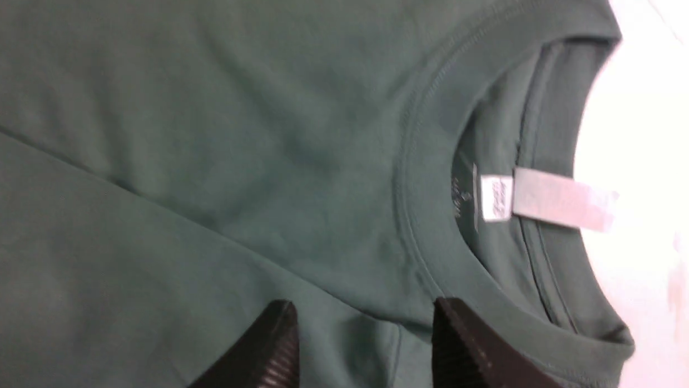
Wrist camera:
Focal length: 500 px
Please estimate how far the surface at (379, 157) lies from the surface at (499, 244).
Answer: 72 mm.
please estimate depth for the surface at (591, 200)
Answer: 254 mm.
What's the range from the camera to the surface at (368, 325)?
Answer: 237 mm.
